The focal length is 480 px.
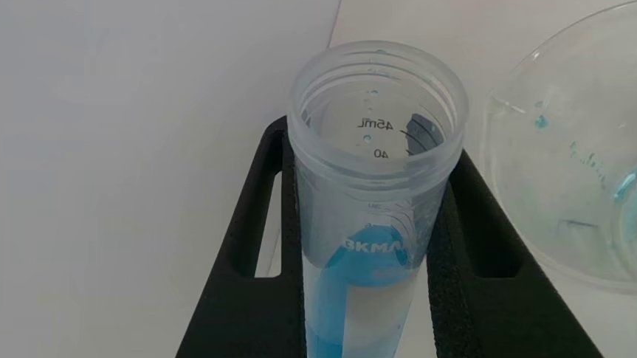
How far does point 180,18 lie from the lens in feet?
1.077

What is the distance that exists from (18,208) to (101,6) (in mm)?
133

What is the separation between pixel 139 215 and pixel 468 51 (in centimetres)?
23.9

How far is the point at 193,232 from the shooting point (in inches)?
12.98

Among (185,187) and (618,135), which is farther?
(185,187)

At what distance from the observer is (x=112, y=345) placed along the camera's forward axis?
29.7 cm

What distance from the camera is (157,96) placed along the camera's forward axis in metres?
0.313

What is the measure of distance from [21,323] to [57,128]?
110 mm

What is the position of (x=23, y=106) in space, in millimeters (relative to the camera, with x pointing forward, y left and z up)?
(266, 168, 41)

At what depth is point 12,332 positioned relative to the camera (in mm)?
261

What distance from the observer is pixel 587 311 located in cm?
22.0

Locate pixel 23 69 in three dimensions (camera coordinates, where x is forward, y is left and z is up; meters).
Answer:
(0.268, 0.170, 0.063)

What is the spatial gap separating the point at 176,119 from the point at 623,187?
26.1 centimetres

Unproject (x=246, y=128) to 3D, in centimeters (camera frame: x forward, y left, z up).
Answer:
(35.8, 5.4, 3.8)

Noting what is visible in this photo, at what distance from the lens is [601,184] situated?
0.733ft

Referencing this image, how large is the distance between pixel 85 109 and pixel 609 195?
0.946ft

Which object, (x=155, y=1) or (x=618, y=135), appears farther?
(x=155, y=1)

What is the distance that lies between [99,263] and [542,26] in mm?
301

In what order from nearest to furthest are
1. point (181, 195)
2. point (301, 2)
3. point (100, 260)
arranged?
point (100, 260) → point (181, 195) → point (301, 2)

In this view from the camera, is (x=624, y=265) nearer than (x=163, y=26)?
Yes

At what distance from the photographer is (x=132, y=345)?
0.306 metres

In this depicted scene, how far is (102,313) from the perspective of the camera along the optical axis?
0.292 m

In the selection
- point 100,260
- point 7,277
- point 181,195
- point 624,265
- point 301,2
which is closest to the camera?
point 624,265
